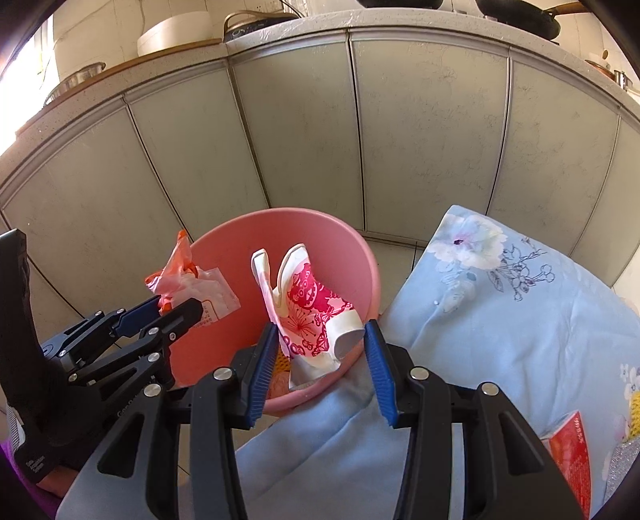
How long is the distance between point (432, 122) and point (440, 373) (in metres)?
0.592

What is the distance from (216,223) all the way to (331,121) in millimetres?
454

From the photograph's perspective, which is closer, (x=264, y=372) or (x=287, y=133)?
(x=264, y=372)

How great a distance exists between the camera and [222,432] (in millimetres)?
50

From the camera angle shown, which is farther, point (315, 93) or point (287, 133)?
point (287, 133)

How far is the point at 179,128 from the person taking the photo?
48.5cm

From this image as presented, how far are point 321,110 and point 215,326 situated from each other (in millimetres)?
604

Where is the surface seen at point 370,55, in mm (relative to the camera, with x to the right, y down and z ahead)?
(121, -502, 425)

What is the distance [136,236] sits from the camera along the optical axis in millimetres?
455

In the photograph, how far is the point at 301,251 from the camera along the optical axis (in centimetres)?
15.2

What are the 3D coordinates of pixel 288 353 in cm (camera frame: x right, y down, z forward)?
(-1.7, 4.8, 12.4)

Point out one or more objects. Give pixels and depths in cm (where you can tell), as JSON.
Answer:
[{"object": "red packet", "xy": [568, 452]}, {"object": "blue floral cloth", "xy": [500, 320], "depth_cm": 16.0}]

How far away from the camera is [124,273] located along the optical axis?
0.436m

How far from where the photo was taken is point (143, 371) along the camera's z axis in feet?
0.263

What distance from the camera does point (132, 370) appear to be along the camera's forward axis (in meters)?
0.081

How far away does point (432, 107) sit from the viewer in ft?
1.544

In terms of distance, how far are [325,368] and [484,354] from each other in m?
0.125

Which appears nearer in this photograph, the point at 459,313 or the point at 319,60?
the point at 459,313
